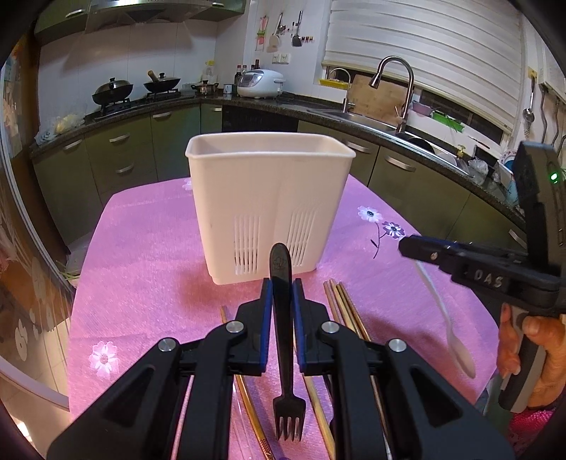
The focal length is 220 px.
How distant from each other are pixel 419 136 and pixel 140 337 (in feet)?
4.689

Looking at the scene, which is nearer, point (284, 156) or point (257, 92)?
point (284, 156)

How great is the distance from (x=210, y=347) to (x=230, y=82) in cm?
212.3

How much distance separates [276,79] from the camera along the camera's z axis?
3.924ft

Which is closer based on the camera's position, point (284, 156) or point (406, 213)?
point (284, 156)

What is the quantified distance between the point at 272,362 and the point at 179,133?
1.592m

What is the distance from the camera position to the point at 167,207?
349 millimetres

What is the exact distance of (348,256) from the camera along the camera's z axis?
302 millimetres

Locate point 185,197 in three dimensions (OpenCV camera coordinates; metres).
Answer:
(-0.180, -0.065, 0.378)

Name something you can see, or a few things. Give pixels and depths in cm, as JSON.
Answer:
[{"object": "thin gold utensil", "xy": [247, 396], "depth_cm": 15.0}, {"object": "spoon", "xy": [445, 318], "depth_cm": 22.1}, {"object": "tall white slotted utensil holder", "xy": [270, 197], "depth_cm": 17.8}, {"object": "black fork", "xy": [283, 318], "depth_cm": 11.6}, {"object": "pink table", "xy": [141, 255], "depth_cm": 25.7}]

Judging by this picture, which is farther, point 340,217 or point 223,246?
point 340,217

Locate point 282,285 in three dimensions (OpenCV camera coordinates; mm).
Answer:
(1, 30, 121)

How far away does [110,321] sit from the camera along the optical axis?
17.5cm

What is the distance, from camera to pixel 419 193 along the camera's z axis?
0.709 meters

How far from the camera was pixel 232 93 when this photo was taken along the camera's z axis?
5.093 ft

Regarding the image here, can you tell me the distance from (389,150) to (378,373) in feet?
2.776

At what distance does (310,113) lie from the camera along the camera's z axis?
0.867 m

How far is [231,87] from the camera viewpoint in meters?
1.555
